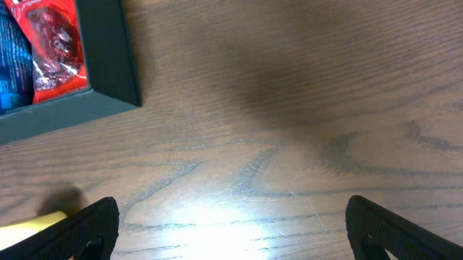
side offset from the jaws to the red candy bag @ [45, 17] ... 18.1 cm to the left
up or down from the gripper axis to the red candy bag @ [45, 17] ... Up
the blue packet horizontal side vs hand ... Left
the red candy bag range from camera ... 22.7 cm
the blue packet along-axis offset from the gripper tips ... 16.6 cm
